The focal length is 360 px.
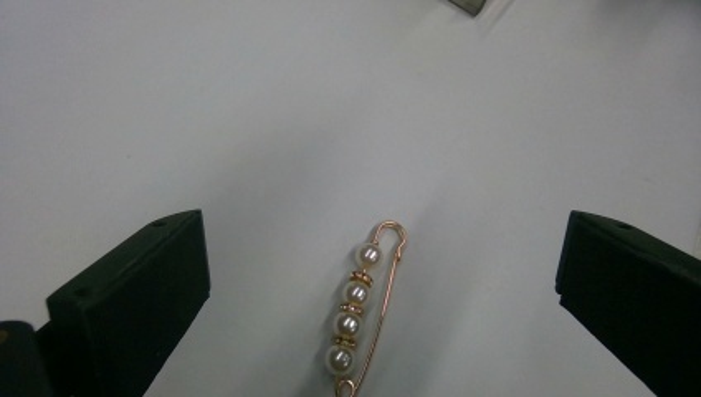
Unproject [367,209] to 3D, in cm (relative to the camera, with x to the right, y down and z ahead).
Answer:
(0.9, 0.6, 17.3)

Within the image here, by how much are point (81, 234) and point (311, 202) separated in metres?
0.100

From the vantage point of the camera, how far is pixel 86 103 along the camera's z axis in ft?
0.597

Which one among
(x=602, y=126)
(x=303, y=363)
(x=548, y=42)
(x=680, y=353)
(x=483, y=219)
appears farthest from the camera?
(x=548, y=42)

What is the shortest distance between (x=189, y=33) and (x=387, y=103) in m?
0.124

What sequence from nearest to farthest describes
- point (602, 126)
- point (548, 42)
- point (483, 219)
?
point (483, 219) → point (602, 126) → point (548, 42)

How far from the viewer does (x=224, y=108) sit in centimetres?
19.0

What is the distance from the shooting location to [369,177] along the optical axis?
0.593 ft

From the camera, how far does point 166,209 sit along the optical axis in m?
0.162

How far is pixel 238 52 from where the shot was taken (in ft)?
0.683

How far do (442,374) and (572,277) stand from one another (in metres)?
0.081

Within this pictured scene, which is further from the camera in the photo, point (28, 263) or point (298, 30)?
point (298, 30)

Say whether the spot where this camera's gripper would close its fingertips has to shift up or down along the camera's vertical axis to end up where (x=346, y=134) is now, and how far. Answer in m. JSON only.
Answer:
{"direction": "up", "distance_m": 0.040}

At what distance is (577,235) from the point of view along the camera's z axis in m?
0.082

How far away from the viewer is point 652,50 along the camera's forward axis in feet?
0.829

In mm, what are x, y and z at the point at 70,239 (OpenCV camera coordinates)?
(-119, 18, 152)

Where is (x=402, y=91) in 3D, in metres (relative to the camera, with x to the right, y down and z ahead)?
(0.031, -0.062, 0.209)

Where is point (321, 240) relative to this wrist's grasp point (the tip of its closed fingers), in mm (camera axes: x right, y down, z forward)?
(-23, 13, 51)

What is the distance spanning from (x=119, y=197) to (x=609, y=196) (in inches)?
9.74

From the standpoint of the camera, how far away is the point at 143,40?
20.4 cm

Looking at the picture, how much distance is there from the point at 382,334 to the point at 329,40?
17.2 centimetres

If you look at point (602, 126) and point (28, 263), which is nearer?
point (28, 263)

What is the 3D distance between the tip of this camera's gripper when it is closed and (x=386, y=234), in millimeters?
58

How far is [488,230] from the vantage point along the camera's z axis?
0.175 meters

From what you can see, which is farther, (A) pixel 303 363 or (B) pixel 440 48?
(B) pixel 440 48

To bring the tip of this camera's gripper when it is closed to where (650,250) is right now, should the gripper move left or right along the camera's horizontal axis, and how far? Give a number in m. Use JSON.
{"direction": "right", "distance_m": 0.047}

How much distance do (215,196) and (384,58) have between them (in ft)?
0.427
